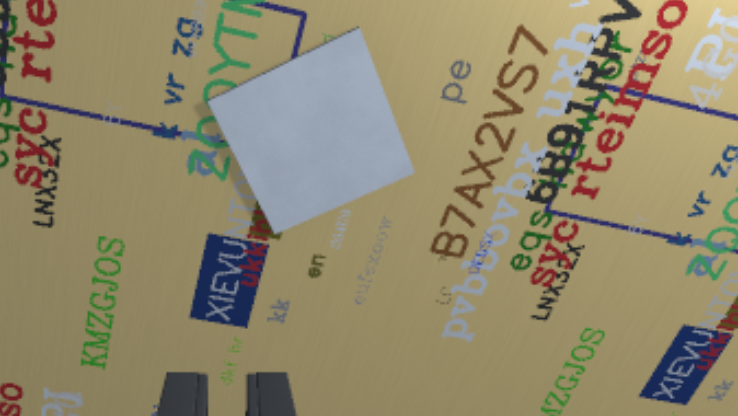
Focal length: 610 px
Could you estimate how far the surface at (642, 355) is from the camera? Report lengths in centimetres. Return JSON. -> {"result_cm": 46.5}
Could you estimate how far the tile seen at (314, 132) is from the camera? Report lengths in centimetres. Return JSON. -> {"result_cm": 34.6}
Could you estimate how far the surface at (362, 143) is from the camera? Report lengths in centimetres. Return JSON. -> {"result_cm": 35.5}
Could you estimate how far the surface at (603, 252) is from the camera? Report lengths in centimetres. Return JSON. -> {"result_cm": 42.3}
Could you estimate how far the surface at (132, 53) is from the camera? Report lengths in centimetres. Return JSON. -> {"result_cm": 31.1}
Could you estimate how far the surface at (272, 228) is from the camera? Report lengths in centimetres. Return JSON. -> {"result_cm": 36.4}
